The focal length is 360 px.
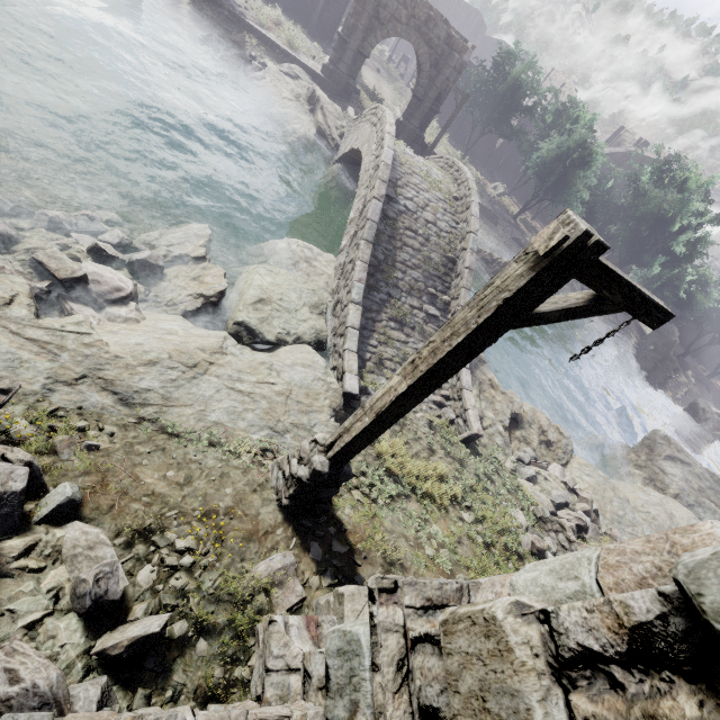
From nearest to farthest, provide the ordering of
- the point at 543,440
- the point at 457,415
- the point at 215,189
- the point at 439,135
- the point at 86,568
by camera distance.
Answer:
the point at 86,568, the point at 457,415, the point at 543,440, the point at 215,189, the point at 439,135

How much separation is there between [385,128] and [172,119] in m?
9.13

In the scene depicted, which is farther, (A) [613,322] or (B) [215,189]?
(A) [613,322]

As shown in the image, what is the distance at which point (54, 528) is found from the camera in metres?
3.38

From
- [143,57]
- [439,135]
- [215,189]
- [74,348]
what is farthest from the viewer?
[439,135]

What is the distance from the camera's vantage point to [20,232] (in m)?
6.74

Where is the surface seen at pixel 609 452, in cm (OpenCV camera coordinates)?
(1244, 463, 1797)

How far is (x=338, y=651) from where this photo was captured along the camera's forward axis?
2580 millimetres

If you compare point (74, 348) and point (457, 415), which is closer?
point (74, 348)

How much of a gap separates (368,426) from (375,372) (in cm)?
558

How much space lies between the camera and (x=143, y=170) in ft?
37.4

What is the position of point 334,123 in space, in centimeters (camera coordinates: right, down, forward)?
(-136, -1269, 1930)

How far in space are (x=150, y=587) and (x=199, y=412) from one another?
273 cm

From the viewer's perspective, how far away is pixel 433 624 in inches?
90.6

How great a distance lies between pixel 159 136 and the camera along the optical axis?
13.3 meters

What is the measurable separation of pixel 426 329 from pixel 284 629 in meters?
9.06

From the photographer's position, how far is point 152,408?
5.45 m

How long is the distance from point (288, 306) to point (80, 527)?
20.6 feet

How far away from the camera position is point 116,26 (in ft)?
50.7

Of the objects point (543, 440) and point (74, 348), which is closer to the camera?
point (74, 348)

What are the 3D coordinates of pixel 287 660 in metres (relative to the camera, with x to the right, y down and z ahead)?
(-0.64, 2.66, 3.18)

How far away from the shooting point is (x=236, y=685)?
331 centimetres

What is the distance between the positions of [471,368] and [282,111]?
1636cm
